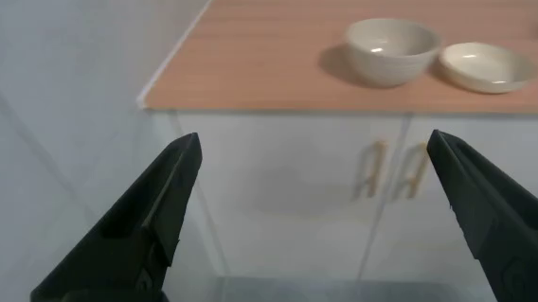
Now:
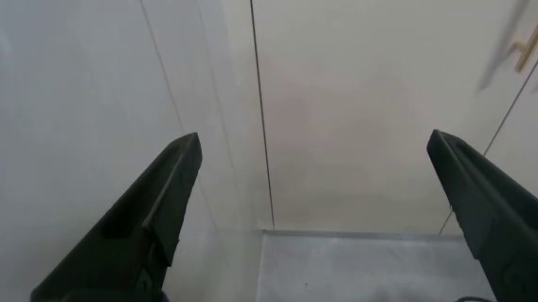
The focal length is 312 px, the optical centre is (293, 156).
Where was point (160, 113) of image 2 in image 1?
hidden
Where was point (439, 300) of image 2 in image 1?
out of view
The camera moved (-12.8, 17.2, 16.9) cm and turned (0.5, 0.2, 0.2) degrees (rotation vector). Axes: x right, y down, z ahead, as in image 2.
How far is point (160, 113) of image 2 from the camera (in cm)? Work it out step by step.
Match in image 1: hidden, so can't triangulate
Estimated depth ≈ 26.9 cm
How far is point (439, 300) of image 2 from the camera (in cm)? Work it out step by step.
Match in image 1: out of view, so can't triangulate
Estimated depth ≈ 73.3 cm
